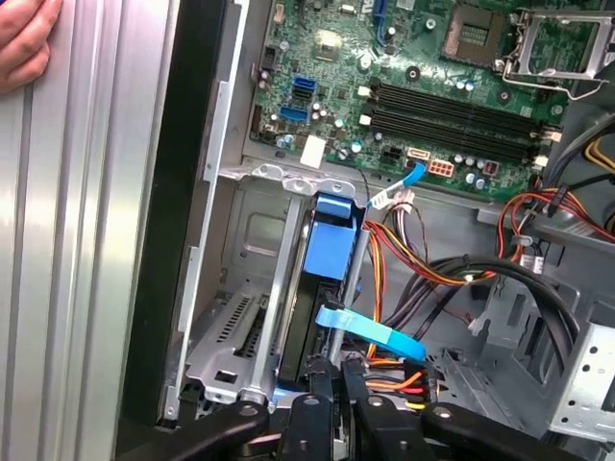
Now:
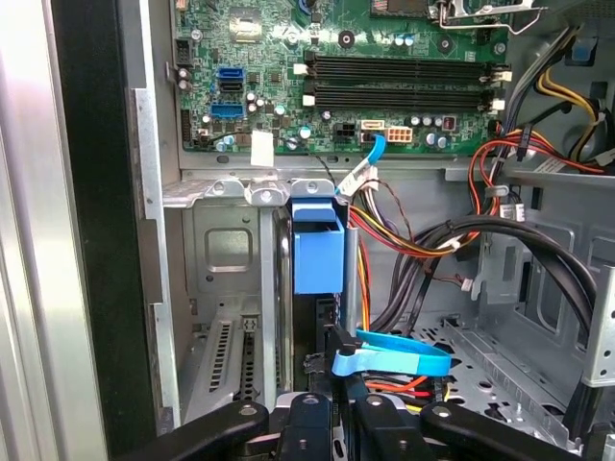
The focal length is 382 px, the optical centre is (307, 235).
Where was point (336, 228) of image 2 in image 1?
[351, 226]
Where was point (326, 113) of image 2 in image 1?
[378, 135]
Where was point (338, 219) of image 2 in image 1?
[355, 219]
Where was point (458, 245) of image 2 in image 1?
[471, 279]
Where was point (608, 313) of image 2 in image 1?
[581, 366]
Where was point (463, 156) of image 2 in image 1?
[499, 201]
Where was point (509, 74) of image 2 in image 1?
[559, 135]
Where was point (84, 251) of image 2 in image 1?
[152, 192]
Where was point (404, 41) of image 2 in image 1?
[465, 86]
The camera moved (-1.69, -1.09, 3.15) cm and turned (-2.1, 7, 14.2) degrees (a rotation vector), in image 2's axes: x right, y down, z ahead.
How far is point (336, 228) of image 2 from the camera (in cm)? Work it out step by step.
In image 1: (351, 226)
Lens distortion: small
Without the rotation = (351, 226) rotated by (2.1, -7, -14.2) degrees = (299, 207)
Disparity in x = 299 − 336 = -37 px
Pixels from centre = 299 − 307 = -8 px
Depth = (focal length × move right − pixels from centre × move ahead) ÷ disparity = (382 × (-1.69) − (-8) × 3.15) ÷ (-37) = (-645.58 − (-25.2)) ÷ (-37) = -620.38 ÷ (-37) = 16.8 cm
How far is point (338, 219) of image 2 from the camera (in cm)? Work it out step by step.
In image 1: (355, 219)
Lens distortion: small
Without the rotation = (355, 219) rotated by (2.1, -7, -14.2) degrees = (302, 200)
Disparity in x = 302 − 338 = -36 px
Pixels from centre = 302 − 307 = -5 px
Depth = (focal length × move right − pixels from centre × move ahead) ÷ disparity = (382 × (-1.69) − (-5) × 3.15) ÷ (-36) = (-645.58 − (-15.75)) ÷ (-36) = -629.83 ÷ (-36) = 17.5 cm
